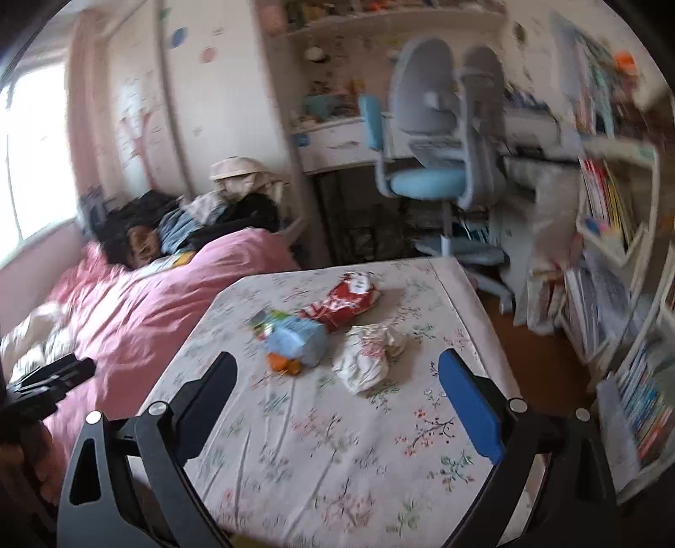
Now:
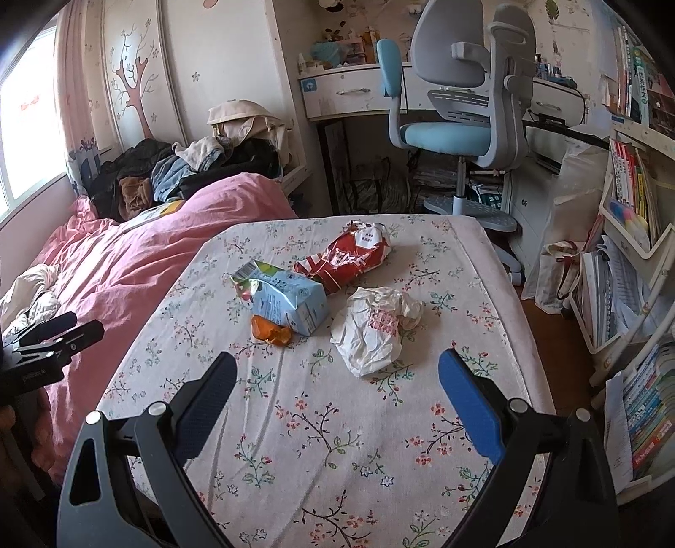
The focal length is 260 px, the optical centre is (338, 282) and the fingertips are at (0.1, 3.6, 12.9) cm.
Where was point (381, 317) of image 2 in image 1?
[371, 346]
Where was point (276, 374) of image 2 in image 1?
[290, 397]
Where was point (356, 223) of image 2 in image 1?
[350, 273]
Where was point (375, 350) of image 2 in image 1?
[367, 372]
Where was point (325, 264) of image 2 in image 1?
[325, 309]
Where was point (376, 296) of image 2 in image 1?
[367, 331]
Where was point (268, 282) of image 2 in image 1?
[279, 325]
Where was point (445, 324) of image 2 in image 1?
[425, 349]
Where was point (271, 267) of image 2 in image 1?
[281, 313]
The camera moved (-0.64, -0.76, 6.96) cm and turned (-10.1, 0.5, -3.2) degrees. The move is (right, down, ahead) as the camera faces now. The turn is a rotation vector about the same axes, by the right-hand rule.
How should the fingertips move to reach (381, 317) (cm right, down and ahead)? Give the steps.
Same point in image 1: (371, 346)
Lens distortion: too large to triangulate
Estimated depth: about 23.4 cm
Right of the camera = (x - centre x) * depth / focal length = (381 - 338) * 23.4 / 260 = 3.9 cm
Down from the camera = (y - centre y) * depth / focal length = (317 - 282) * 23.4 / 260 = 3.1 cm
From the fingertips = (right, down, depth) - fingertips = (3.9, 3.1, 23.4) - (0.1, 3.6, 12.9) = (3.8, -0.5, 10.5) cm
Between the fingers? no
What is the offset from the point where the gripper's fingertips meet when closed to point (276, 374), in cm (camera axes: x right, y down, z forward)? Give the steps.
Same point in image 1: (290, 397)
Lens distortion: too large to triangulate
Estimated depth: about 23.6 cm
Right of the camera: about -6.0 cm
Down from the camera: about 8.9 cm
From the fingertips = (right, down, depth) - fingertips = (-6.0, 8.9, 23.6) - (0.1, 3.6, 12.9) = (-6.1, 5.3, 10.7) cm
Between the fingers? no
